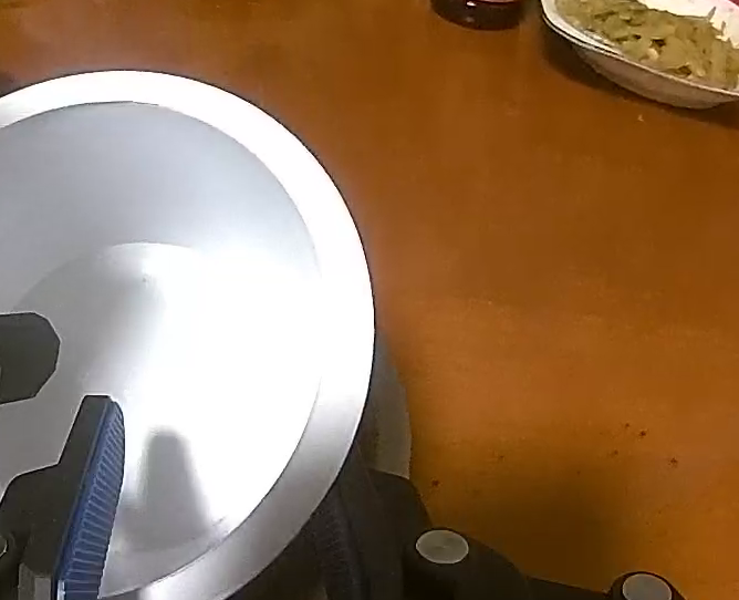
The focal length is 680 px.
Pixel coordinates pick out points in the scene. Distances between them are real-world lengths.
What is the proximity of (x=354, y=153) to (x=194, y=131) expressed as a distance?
174 millimetres

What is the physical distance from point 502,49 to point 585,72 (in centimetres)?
5.2

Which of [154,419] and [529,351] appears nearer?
[154,419]

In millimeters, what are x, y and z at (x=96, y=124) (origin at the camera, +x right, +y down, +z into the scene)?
(-56, -36, 129)

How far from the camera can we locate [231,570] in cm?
9.2

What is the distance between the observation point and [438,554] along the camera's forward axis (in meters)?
0.082

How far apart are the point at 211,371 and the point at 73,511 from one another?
65mm

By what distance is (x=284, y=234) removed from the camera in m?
0.130

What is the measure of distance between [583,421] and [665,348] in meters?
0.051

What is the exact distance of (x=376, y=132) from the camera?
0.310 metres

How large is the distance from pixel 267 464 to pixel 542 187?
0.668ft

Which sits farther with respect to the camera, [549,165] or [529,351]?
[549,165]

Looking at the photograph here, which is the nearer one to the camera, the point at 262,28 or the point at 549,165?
the point at 549,165

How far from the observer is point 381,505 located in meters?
0.094

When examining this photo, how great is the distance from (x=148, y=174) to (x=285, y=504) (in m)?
0.080

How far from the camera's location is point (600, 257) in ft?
0.877

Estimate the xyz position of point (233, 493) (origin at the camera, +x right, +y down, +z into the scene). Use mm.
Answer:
(-26, 40, 134)

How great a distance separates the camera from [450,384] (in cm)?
21.9

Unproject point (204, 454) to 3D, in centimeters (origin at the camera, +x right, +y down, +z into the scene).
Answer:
(-3.4, 3.3, 14.0)

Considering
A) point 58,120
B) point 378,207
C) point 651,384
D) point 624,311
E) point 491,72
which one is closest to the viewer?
point 58,120

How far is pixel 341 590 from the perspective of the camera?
8.3 centimetres

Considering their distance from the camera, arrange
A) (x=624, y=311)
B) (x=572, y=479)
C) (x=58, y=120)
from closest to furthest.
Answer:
1. (x=58, y=120)
2. (x=572, y=479)
3. (x=624, y=311)

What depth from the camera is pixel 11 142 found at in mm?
126
